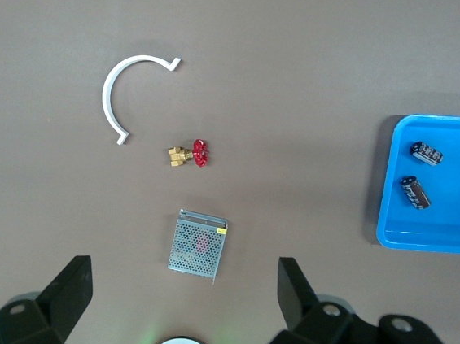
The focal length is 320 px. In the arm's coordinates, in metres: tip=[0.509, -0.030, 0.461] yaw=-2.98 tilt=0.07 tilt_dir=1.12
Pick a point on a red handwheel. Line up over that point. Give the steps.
Red handwheel: pixel (200, 152)
Where the gripper would land: (208, 153)
Error right in the picture ~ -0.014 m
Error up in the picture ~ 0.007 m
Picture right, in the arm's axes = (cos(yaw), sin(yaw)) = (cos(-2.98), sin(-2.98)) = (-0.987, -0.161)
Picture up, in the arm's axes = (-sin(yaw), cos(yaw)) = (0.161, -0.987)
Move = error right * picture right + error up * picture up = -0.014 * (-0.987, -0.161) + 0.007 * (0.161, -0.987) = (0.015, -0.005) m
Goal = tip + move = (0.509, -0.030) + (0.015, -0.005) = (0.524, -0.035) m
Distance to move = sqrt(0.015**2 + (-0.005)**2) = 0.016 m
Already lined up (within 0.02 m)? 0.016 < 0.02, so yes
